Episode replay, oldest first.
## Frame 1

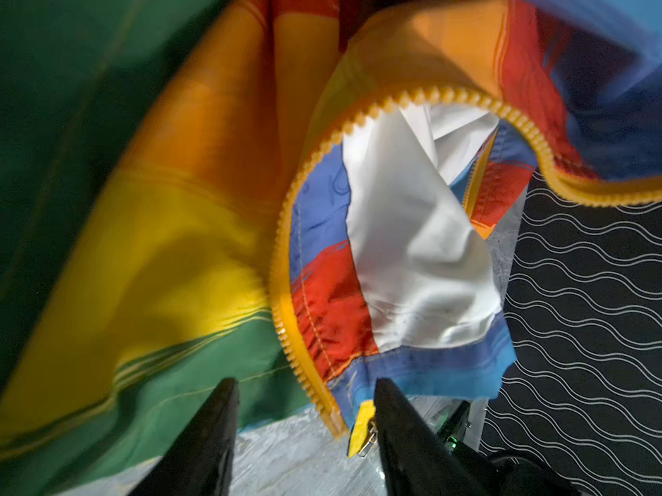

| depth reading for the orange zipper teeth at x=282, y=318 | 11 centimeters. |
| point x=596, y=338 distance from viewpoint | 55 centimeters. |
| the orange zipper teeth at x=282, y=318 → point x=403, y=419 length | 5 centimeters. |
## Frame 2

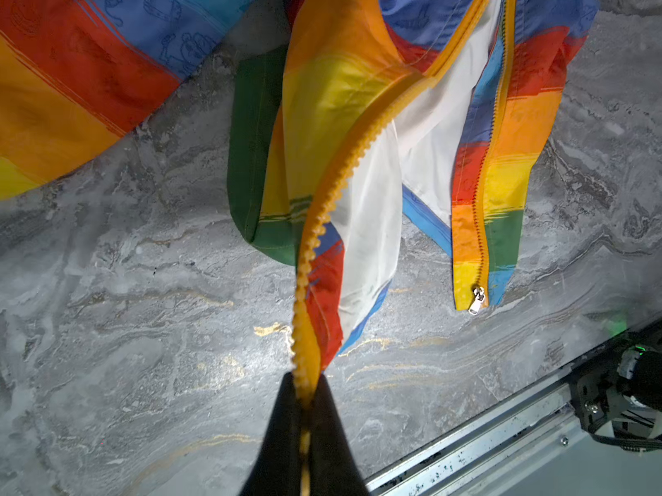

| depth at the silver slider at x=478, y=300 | 32 centimeters. |
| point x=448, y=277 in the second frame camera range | 31 centimeters. |
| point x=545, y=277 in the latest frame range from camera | 35 centimeters. |
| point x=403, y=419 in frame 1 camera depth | 8 centimeters. |
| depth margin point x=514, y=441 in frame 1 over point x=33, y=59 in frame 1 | 60 centimeters. |
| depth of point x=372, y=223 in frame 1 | 13 centimeters. |
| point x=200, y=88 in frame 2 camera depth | 22 centimeters. |
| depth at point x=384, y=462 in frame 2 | 29 centimeters. |
